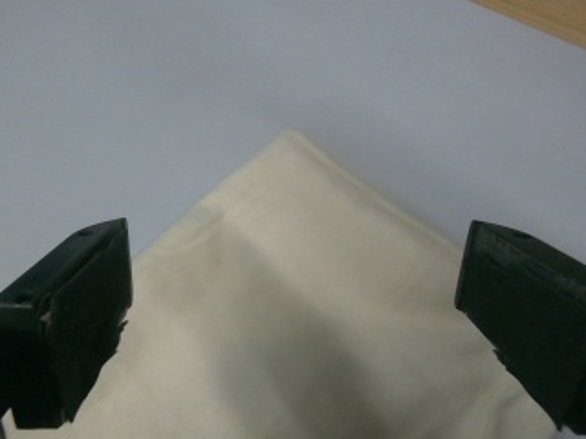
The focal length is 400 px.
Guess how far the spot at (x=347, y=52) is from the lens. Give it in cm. 23.3cm.
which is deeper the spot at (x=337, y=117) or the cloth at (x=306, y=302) The spot at (x=337, y=117).
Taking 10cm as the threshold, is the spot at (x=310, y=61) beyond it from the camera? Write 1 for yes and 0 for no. 1
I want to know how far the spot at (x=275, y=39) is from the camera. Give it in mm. 245mm.
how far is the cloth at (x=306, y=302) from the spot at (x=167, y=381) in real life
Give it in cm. 6.4cm.
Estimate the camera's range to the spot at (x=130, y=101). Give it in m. 0.230m.
